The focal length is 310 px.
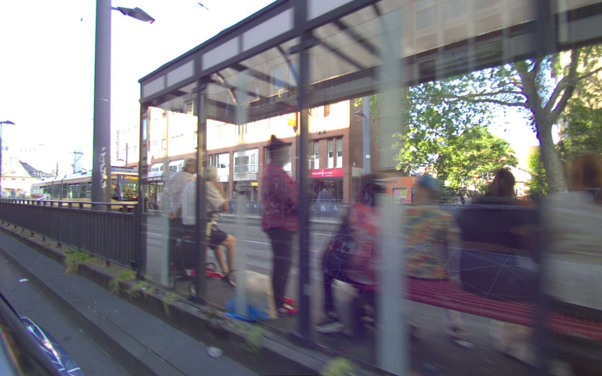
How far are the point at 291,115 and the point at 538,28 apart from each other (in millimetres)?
1490

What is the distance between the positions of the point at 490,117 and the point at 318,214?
13239 mm

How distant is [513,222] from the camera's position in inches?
67.5

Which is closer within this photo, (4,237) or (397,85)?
(397,85)

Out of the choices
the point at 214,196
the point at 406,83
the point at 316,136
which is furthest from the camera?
the point at 214,196

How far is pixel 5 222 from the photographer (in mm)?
11335

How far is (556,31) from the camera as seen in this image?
1.35 m

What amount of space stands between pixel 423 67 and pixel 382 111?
32cm

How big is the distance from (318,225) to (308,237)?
2.08 m

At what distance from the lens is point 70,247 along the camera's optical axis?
652cm

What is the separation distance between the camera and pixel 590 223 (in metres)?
1.49

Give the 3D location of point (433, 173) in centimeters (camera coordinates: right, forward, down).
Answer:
(89, 204, -9)

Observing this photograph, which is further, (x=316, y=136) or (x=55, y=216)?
(x=55, y=216)

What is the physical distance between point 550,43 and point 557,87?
196 millimetres

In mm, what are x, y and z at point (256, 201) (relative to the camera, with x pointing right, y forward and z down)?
(-348, 2702, 122)

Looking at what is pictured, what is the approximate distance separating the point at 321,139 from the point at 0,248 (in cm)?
964

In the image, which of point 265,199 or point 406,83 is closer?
point 406,83

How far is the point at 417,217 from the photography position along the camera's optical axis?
7.13 ft

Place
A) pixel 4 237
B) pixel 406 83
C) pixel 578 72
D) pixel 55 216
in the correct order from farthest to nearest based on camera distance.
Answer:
pixel 4 237
pixel 55 216
pixel 406 83
pixel 578 72

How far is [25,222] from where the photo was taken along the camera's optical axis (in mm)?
8857

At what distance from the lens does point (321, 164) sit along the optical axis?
7.06ft

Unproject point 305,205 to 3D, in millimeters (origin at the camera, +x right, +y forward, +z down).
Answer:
(79, 2631, 148)

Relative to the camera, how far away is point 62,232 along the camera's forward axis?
6347mm
